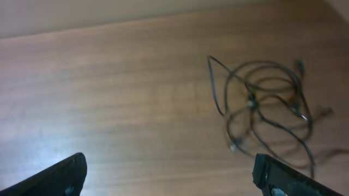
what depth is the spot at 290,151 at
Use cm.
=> approx. 35.2 cm
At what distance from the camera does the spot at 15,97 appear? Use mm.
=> approx. 476 mm
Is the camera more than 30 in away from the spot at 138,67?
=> no
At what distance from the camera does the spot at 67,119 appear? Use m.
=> approx. 0.428 m
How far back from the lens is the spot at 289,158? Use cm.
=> approx. 34.6 cm
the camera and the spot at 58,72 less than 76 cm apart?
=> yes
